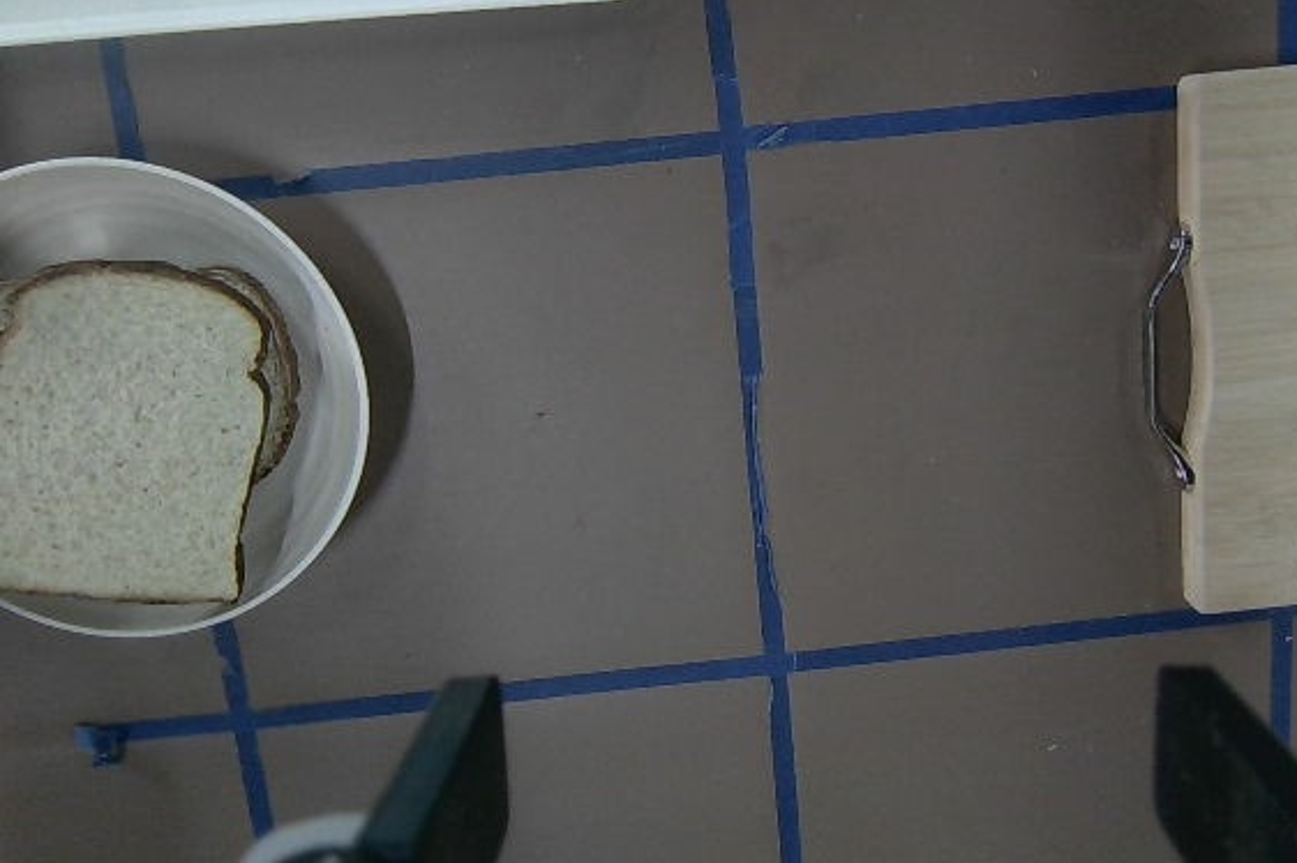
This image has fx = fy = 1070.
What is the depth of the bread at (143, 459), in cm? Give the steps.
Physical size: about 13.5 cm
Edge pixels: (143, 264), (143, 598)
Apparent size = 598 - 264 = 334 px
Distance from the camera = focal length * physical size / apparent size = 1070 * 13.5 / 334 = 43.2 cm
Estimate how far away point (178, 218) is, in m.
0.425
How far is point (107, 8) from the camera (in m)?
0.426
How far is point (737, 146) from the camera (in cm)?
44.8
